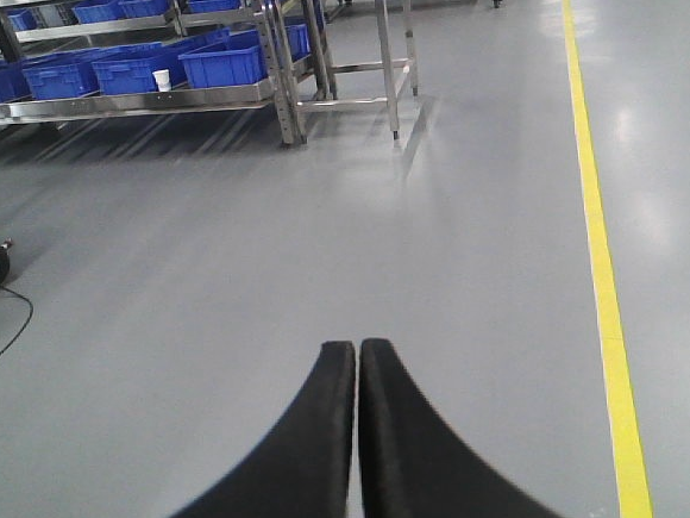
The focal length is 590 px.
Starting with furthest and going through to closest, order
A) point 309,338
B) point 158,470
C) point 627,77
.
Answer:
1. point 627,77
2. point 309,338
3. point 158,470

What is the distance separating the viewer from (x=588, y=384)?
1368 mm

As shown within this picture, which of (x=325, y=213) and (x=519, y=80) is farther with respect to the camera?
(x=519, y=80)

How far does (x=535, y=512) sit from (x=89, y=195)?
2.941 metres

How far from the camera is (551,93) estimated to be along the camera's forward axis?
284.0 cm

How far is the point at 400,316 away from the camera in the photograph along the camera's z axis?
1665 millimetres

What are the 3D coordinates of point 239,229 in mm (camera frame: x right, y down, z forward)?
(-399, -113, 2235)

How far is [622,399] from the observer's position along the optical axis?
51.96 inches

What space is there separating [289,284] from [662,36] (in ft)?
9.048

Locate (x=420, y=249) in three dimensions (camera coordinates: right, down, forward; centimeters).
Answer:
(24.8, -3.1, 192.4)

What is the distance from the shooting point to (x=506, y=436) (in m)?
1.288

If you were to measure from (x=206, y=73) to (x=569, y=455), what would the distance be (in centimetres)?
212.0

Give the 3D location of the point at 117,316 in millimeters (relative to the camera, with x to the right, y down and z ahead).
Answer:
(-722, 180, 1900)

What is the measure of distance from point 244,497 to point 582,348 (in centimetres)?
152.7

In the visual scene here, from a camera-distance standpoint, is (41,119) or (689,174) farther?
(41,119)

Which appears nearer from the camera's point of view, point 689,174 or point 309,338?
point 309,338

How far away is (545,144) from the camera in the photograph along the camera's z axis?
240.7cm

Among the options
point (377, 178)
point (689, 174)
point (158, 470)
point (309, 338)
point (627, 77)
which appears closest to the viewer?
point (158, 470)

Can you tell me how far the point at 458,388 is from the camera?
4.651 feet

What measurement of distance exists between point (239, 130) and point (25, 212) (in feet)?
3.554

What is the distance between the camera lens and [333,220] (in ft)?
7.112

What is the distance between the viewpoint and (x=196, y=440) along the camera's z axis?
1.426 m

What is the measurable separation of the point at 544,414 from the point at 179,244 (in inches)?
57.00
